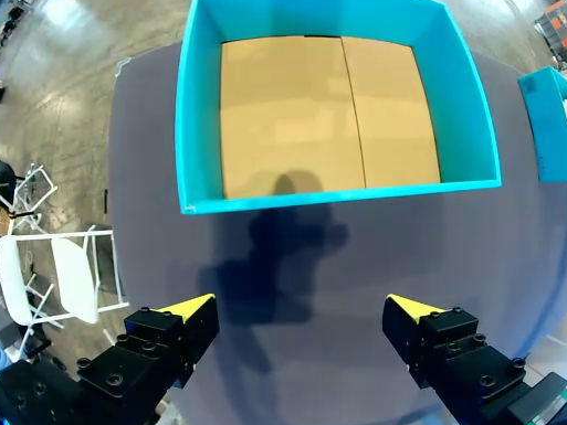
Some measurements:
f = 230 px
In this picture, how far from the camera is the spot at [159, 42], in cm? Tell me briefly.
Measured from the camera, the spot at [159, 42] is 119.4 centimetres away.

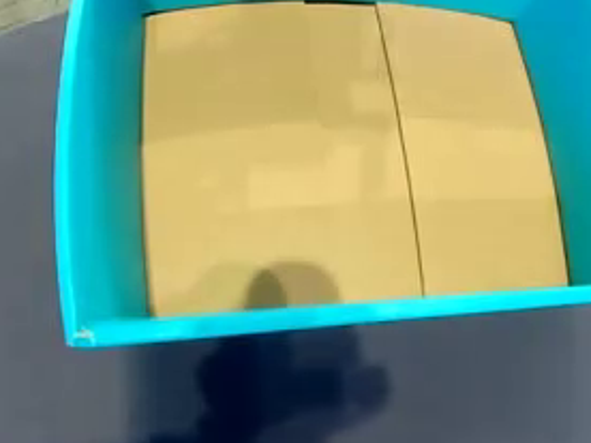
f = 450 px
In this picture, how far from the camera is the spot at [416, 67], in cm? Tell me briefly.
Measured from the camera, the spot at [416, 67] is 38.3 centimetres away.

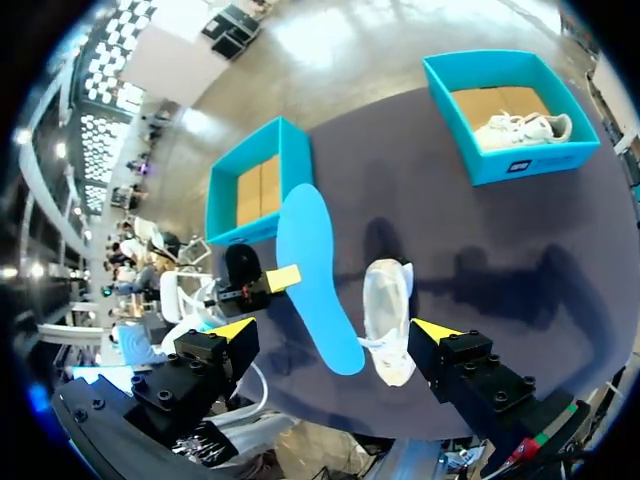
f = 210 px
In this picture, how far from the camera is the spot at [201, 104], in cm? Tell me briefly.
Measured from the camera, the spot at [201, 104] is 349.6 centimetres away.

